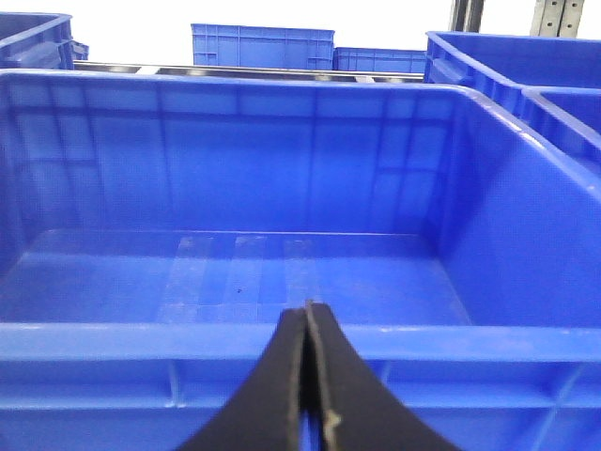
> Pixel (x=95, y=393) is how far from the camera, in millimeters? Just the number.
157
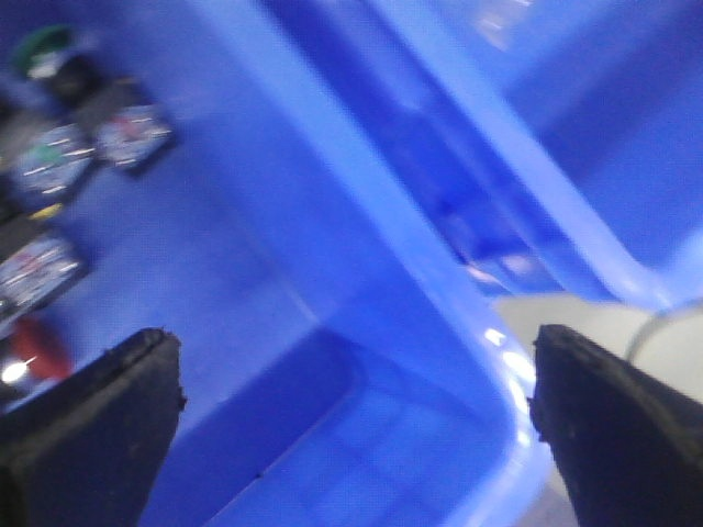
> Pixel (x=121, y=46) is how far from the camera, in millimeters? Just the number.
266
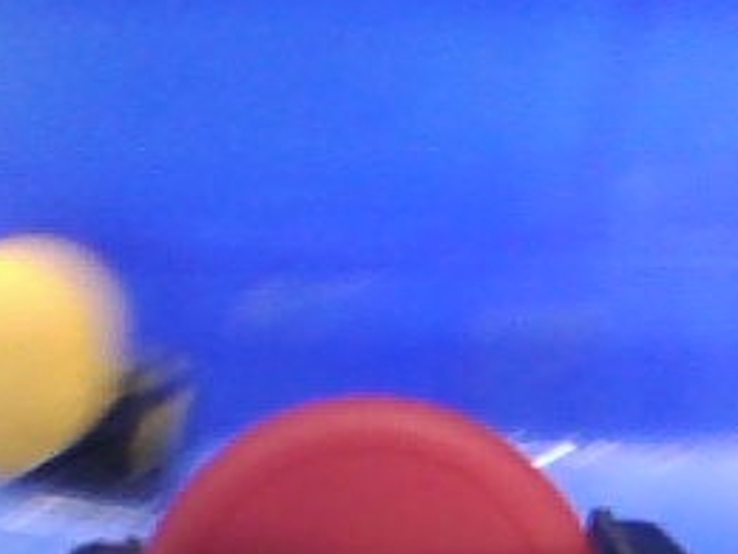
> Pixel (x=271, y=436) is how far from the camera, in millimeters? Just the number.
105
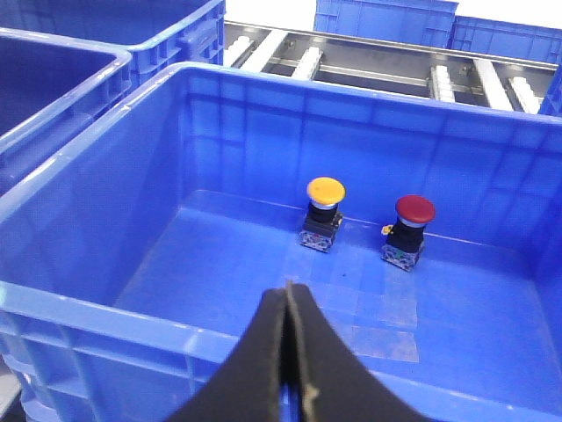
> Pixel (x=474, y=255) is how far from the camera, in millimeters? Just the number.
468
